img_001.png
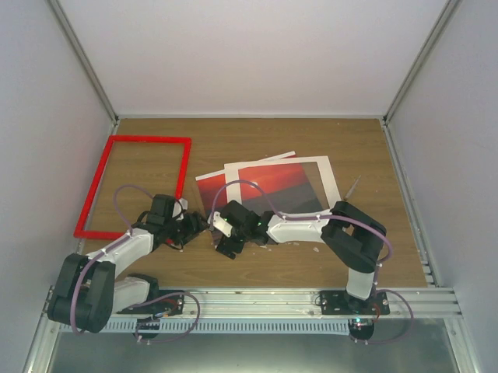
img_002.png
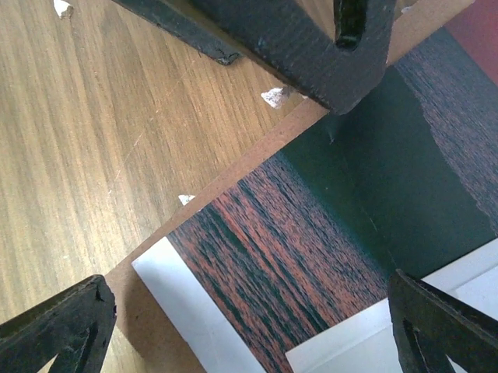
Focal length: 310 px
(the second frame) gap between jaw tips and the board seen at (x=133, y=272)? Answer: 4 cm.
